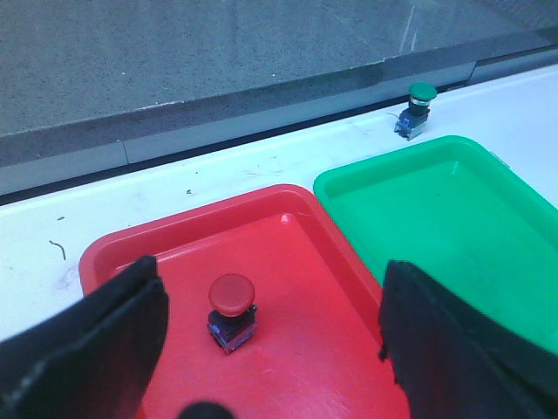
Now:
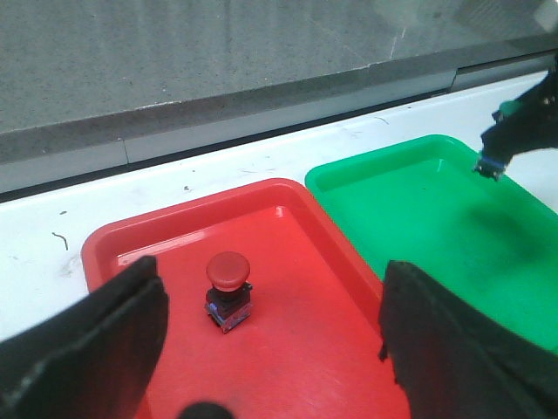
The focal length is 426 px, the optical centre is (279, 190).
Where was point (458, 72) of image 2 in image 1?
[477, 64]
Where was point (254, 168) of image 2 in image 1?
[259, 170]
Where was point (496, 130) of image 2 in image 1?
moved
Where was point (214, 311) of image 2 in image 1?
[216, 333]
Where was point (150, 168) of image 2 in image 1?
[151, 168]
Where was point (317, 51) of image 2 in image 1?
[328, 43]
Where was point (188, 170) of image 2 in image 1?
[191, 172]
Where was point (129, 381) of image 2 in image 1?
on the gripper
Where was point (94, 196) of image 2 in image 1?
[93, 200]
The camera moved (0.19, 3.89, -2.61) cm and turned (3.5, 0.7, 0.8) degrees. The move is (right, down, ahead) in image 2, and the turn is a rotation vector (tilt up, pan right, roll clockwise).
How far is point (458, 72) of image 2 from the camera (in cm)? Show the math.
Match in image 1: (477, 64)
Lens distortion: small
Without the rotation = (477, 64) rotated by (-3.5, -0.7, -0.8) degrees = (466, 90)
Shift in y = 90 - 72 = 18 px
Pixels from centre = 90 - 190 = -100 px
Depth = (focal length * move down - pixels from centre * move ahead) / shift = (426 * 3.89 - (-100) * (-2.61)) / 18 = (1657.14 - 261) / 18 = 1396.14 / 18 = 77.6 cm
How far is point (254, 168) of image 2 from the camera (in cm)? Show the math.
Match in image 1: (259, 170)
Lens distortion: small
Without the rotation = (259, 170) rotated by (-3.5, -0.7, -0.8) degrees = (254, 196)
Shift in y = 196 - 168 = 28 px
Pixels from centre = 196 - 190 = 6 px
Depth = (focal length * move down - pixels from centre * move ahead) / shift = (426 * 3.89 - 6 * (-2.61)) / 28 = (1657.14 - (-15.66)) / 28 = 1672.8 / 28 = 59.7 cm
